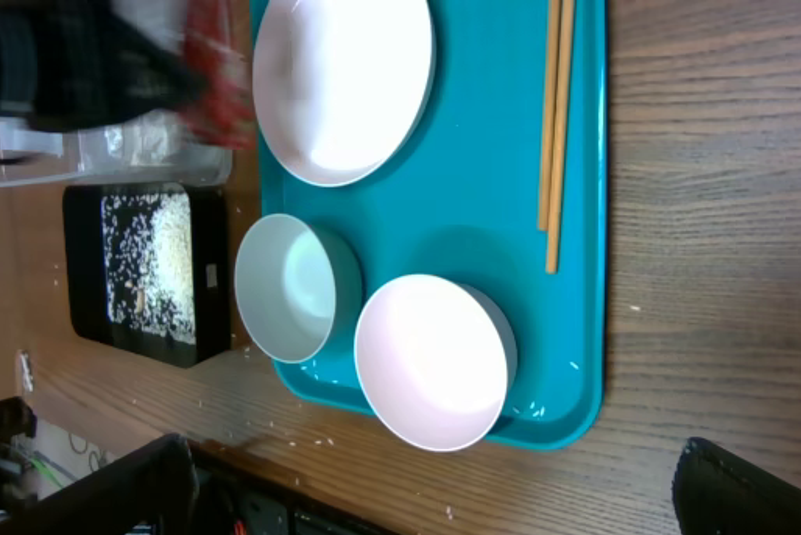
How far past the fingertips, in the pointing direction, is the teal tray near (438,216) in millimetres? 289 mm more.
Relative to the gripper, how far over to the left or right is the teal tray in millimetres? From here, 3 mm right.
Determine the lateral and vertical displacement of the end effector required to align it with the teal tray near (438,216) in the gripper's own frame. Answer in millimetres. It's 3 mm right and 43 mm down.
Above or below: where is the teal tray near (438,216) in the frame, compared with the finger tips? The teal tray near (438,216) appears above the finger tips in the frame.
